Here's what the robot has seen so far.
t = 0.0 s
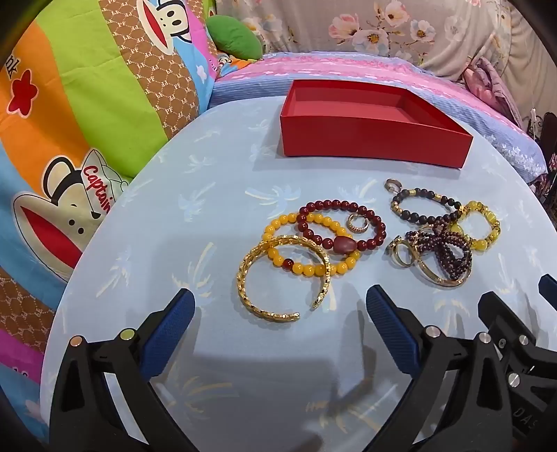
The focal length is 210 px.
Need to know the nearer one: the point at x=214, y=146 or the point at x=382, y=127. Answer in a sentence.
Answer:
In the comparison between the point at x=214, y=146 and the point at x=382, y=127, the closer to the camera is the point at x=382, y=127.
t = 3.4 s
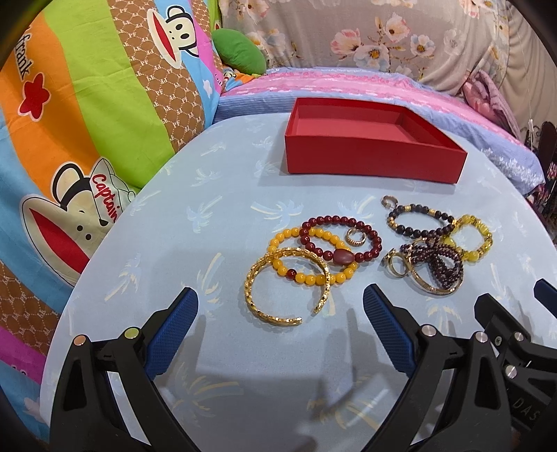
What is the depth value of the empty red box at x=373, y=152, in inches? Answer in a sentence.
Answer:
Seen from the camera, the empty red box at x=373, y=152 lies at a depth of 8.5 inches.
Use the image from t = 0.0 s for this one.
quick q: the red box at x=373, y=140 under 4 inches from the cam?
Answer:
Nope.
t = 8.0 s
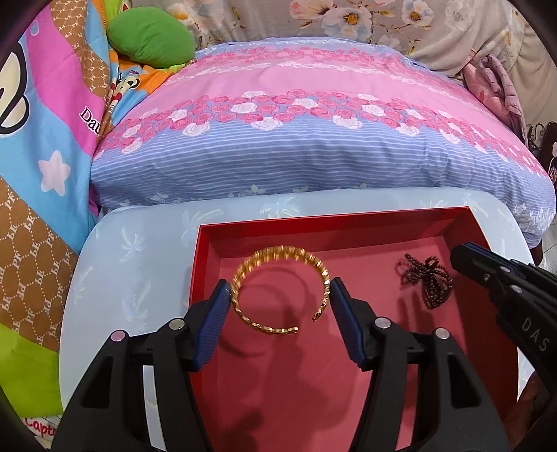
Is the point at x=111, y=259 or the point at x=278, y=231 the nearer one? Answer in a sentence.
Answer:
Of the two, the point at x=111, y=259 and the point at x=278, y=231, the one nearest the camera is the point at x=278, y=231.
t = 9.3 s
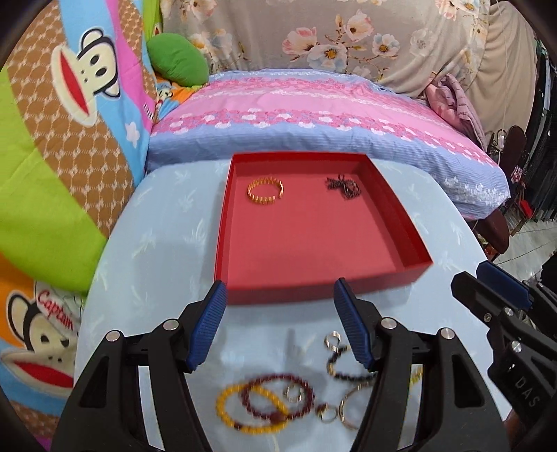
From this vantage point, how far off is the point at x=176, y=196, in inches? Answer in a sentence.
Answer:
Along the camera's viewing axis, the point at x=176, y=196 is 13.5 inches out.
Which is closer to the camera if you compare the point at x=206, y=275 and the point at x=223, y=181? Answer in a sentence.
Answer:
Of the point at x=206, y=275 and the point at x=223, y=181, the one in front from the camera's view is the point at x=206, y=275.
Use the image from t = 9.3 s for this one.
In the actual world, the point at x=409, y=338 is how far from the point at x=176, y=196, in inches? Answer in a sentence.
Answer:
The straight-line distance between the point at x=409, y=338 and the point at x=176, y=196 is 14.8 inches.
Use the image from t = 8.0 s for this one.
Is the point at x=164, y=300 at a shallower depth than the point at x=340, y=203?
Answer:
Yep.
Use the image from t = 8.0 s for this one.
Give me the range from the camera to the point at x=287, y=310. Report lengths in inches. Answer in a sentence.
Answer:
The distance between the lens and the point at x=287, y=310 is 6.0 inches.
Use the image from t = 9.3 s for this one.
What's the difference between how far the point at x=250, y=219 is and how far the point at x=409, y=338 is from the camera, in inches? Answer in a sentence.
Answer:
The point at x=250, y=219 sits deeper in the scene than the point at x=409, y=338, by 9.7 inches.
